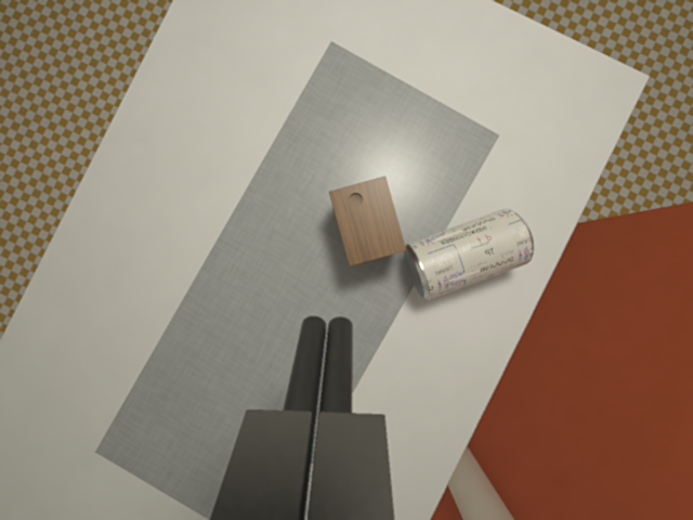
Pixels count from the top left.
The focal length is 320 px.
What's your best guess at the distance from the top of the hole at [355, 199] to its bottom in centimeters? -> 0.6
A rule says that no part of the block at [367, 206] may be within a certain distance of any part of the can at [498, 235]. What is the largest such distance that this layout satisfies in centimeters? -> 0.6
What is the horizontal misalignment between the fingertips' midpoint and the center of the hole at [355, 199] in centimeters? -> 9.7
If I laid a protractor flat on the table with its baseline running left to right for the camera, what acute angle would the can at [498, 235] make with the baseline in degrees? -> 20
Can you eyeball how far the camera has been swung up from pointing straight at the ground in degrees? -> 1
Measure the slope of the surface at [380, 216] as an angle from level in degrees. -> 0
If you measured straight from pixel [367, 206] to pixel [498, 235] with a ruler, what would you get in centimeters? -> 13.7
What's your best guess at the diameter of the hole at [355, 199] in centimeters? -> 1.4
